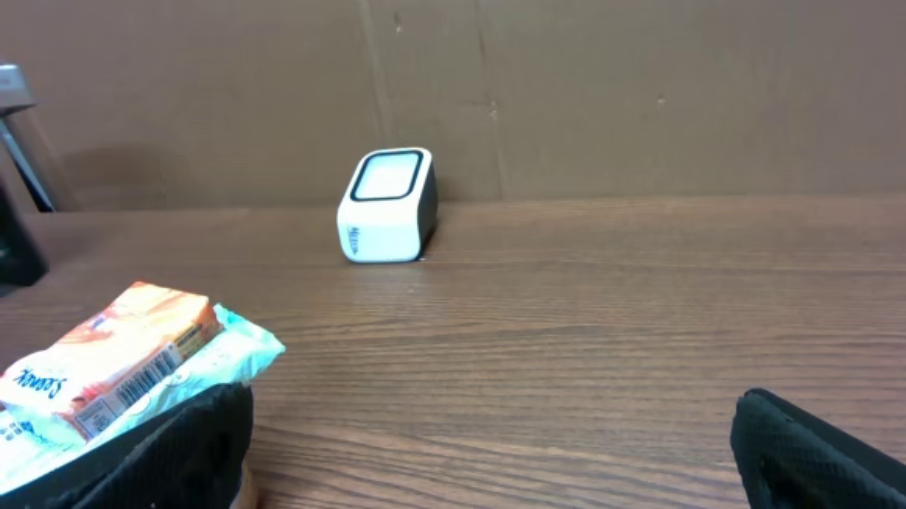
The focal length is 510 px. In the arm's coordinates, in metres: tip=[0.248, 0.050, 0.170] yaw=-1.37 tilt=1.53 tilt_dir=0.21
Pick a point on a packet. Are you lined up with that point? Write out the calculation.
Packet: pixel (70, 386)
Where the gripper would land, going straight down: below the picture
Gap right in the picture ~ -0.183 m
Gap up in the picture ~ 0.083 m
Picture right, in the arm's axes = (cos(yaw), sin(yaw)) = (cos(-1.37), sin(-1.37)) = (0.199, -0.980)
Picture up, in the arm's axes = (-sin(yaw), cos(yaw)) = (0.980, 0.199)
Move = gap right * picture right + gap up * picture up = -0.183 * (0.199, -0.980) + 0.083 * (0.980, 0.199) = (0.045, 0.196) m
Target = tip + move = (0.248, 0.050) + (0.045, 0.196) = (0.293, 0.246) m
Distance to move = sqrt(0.045**2 + 0.196**2) = 0.201 m
Lined up (within 0.02 m)? 0.201 >= 0.02, so no
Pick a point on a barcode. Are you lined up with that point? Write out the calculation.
Barcode: pixel (133, 389)
Where the gripper would land, going straight down: below the picture
Gap right in the picture ~ -0.163 m
Gap up in the picture ~ 0.087 m
Picture right, in the arm's axes = (cos(yaw), sin(yaw)) = (cos(-1.37), sin(-1.37)) = (0.199, -0.980)
Picture up, in the arm's axes = (-sin(yaw), cos(yaw)) = (0.980, 0.199)
Move = gap right * picture right + gap up * picture up = -0.163 * (0.199, -0.980) + 0.087 * (0.980, 0.199) = (0.053, 0.177) m
Target = tip + move = (0.248, 0.050) + (0.053, 0.177) = (0.301, 0.227) m
Distance to move = sqrt(0.053**2 + 0.177**2) = 0.185 m
Lined up (within 0.02 m)? 0.185 >= 0.02, so no
